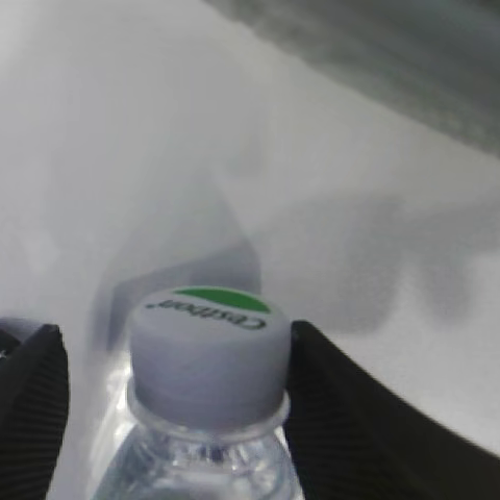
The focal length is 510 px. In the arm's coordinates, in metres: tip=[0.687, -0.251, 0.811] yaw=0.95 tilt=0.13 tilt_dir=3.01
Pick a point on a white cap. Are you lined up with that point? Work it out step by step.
White cap: at (210, 346)
Where the gripper would land: (170, 337)
Offset right in the picture: about 0.008 m
Offset up in the picture: about 0.012 m
Picture right, in the arm's axes = (cos(yaw), sin(yaw)) = (cos(0.95), sin(0.95)) = (0.582, 0.813)
Picture up, in the arm's axes = (-sin(yaw), cos(yaw)) = (-0.813, 0.582)
Move = offset right * picture right + offset up * picture up = 0.008 * (0.582, 0.813) + 0.012 * (-0.813, 0.582) = (-0.005, 0.013) m
Goal = tip + move = (0.687, -0.251) + (-0.005, 0.013) = (0.682, -0.238) m
Distance to move = sqrt((-0.005)^2 + 0.013^2) = 0.014 m
Lined up (within 0.02 m)? 0.014 < 0.02, so yes
